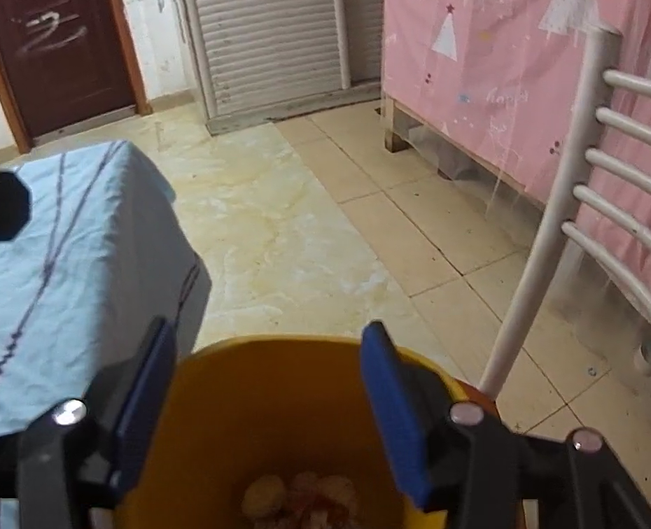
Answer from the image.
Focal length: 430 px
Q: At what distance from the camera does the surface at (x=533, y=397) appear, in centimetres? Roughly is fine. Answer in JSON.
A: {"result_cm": 93}
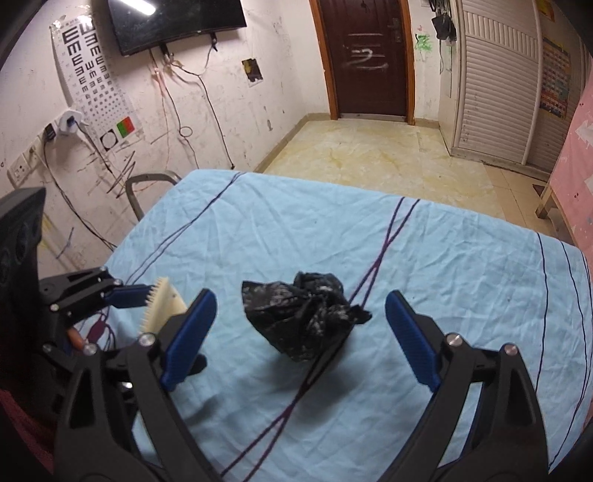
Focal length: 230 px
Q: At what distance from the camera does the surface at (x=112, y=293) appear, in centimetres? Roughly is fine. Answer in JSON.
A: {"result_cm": 12}
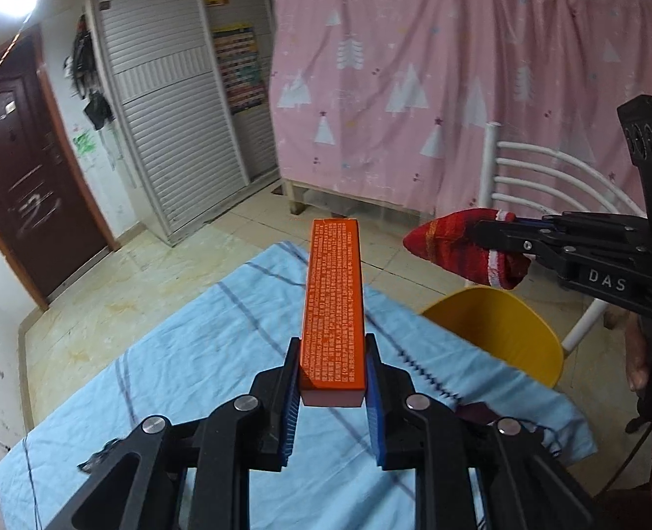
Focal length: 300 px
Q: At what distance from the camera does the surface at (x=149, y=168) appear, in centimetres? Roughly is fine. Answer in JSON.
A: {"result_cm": 156}
